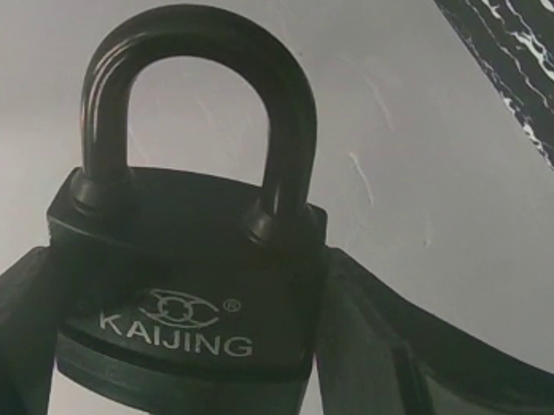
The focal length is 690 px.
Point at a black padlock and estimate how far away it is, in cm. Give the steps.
Position in the image: (187, 252)
Edges: (50, 209), (325, 218)
Apparent size = sqrt((325 - 50)**2 + (218 - 209)**2) = 275 px
True size ~ 5.6 cm
Depth = focal length * true size / apparent size = 690 * 5.6 / 275 = 14.1 cm
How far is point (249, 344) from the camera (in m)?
0.135
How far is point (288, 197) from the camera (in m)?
0.134
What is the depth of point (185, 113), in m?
0.729
